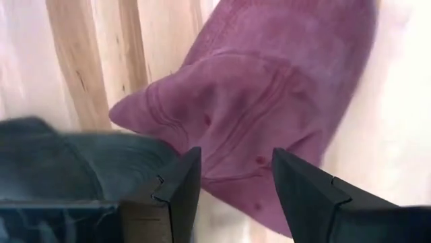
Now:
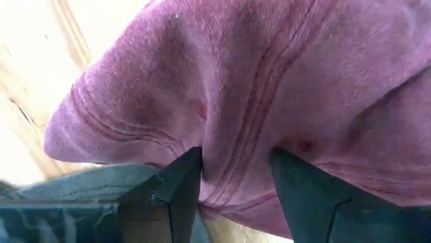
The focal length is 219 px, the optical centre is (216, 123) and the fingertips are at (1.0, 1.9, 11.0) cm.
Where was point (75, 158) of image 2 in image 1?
[127, 125]
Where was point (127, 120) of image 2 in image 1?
[170, 115]
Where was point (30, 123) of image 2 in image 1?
[84, 90]
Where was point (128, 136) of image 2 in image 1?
[165, 123]
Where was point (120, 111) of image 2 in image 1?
[169, 110]
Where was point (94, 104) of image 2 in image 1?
[159, 103]
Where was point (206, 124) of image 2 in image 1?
[208, 130]
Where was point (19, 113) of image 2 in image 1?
[79, 81]
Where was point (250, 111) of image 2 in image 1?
[235, 134]
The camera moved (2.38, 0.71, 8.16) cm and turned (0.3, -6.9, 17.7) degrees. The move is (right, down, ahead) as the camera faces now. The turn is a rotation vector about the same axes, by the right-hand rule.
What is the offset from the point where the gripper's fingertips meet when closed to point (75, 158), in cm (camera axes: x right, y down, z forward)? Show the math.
Match in image 1: (127, 125)
Lens distortion: small
With the camera's turn undone = (127, 125) rotated by (-0.3, 6.9, -17.7) degrees = (161, 148)
Parallax in x = 161 - 75 = 86 px
Pixels from centre = 161 - 216 = -55 px
Depth = (focal length * move right - pixels from centre * move ahead) / parallax = (219 * 2.38 - (-55) * 8.16) / 86 = (521.22 - (-448.8)) / 86 = 970.02 / 86 = 11.3 cm
Right of the camera = (x - centre x) * depth / focal length = (75 - 216) * 11.3 / 219 = -7.3 cm
Down from the camera = (y - centre y) * depth / focal length = (158 - 123) * 11.3 / 219 = 1.8 cm
From the fingertips = (right, down, depth) - fingertips = (-7.3, 1.8, 11.3) - (1.0, 1.9, 11.0) = (-8.3, -0.1, 0.3) cm
Would closing now pinch that exact spot? no
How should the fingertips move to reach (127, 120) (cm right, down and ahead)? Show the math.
Match in image 1: (170, 115)
Lens distortion: small
With the camera's turn undone = (170, 115) rotated by (-0.3, 6.9, -17.7) degrees = (197, 126)
Parallax in x = 197 - 127 = 70 px
Pixels from centre = 197 - 216 = -19 px
Depth = (focal length * move right - pixels from centre * move ahead) / parallax = (219 * 2.38 - (-19) * 8.16) / 70 = (521.22 - (-155.04)) / 70 = 676.26 / 70 = 9.7 cm
Right of the camera = (x - centre x) * depth / focal length = (127 - 216) * 9.7 / 219 = -3.9 cm
Down from the camera = (y - centre y) * depth / focal length = (120 - 123) * 9.7 / 219 = -0.1 cm
From the fingertips = (right, down, depth) - fingertips = (-3.9, -0.1, 9.7) - (1.0, 1.9, 11.0) = (-4.9, -2.0, -1.3) cm
Would closing now pinch that exact spot? no
